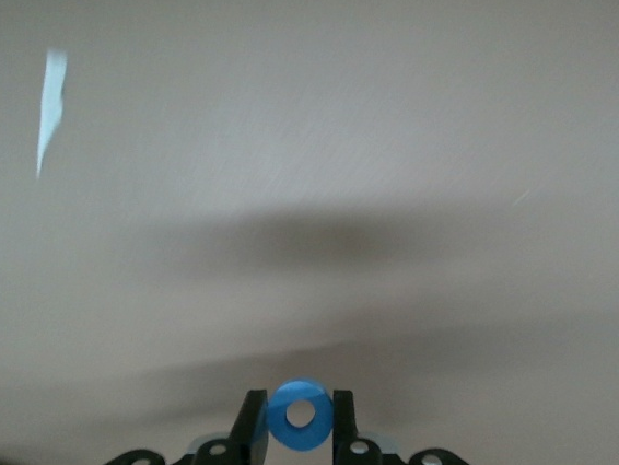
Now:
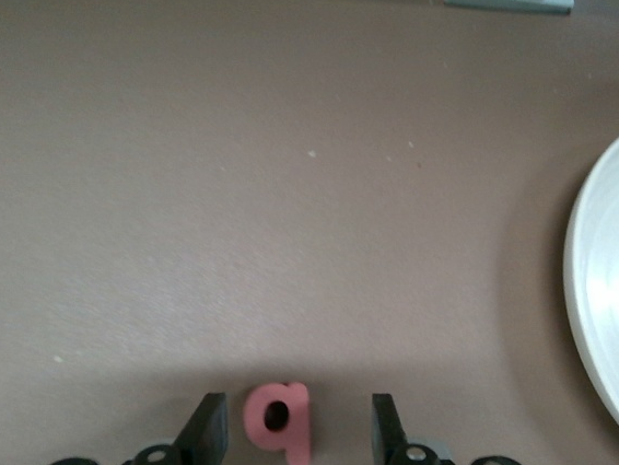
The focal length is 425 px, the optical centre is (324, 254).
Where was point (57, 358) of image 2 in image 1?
[517, 193]
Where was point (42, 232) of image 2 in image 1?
[491, 90]
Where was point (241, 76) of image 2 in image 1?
out of view
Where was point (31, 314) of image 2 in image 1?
[494, 160]
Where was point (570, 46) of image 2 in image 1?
out of view
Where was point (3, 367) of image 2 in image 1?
[482, 201]
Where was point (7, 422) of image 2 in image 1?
[491, 240]
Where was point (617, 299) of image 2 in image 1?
out of view
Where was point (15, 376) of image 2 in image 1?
[491, 208]
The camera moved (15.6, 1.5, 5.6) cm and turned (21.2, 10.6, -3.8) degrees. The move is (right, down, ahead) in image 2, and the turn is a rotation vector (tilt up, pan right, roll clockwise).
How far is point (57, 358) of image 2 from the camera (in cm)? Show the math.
Same point in image 1: (517, 193)
Lens distortion: small
Corrected for the turn = (517, 193) rotated by (-21.2, -10.6, 3.8) degrees = (429, 362)
Shift in x = 429 - 57 = 372 px
Pixels from centre = 429 - 324 = 105 px
Depth = (focal length * move right - pixels from centre * move ahead) / shift = (425 * 15.6 - 105 * 5.6) / 372 = (6630 - 588) / 372 = 6042 / 372 = 16.2 cm
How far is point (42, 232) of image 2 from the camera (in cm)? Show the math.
Same point in image 1: (491, 90)
Lens distortion: small
Corrected for the turn = (491, 90) rotated by (-21.2, -10.6, 3.8) degrees = (402, 266)
Shift in x = 402 - 42 = 360 px
Pixels from centre = 402 - 324 = 78 px
Depth = (focal length * move right - pixels from centre * move ahead) / shift = (425 * 15.6 - 78 * 5.6) / 360 = (6630 - 436.8) / 360 = 6193.2 / 360 = 17.2 cm
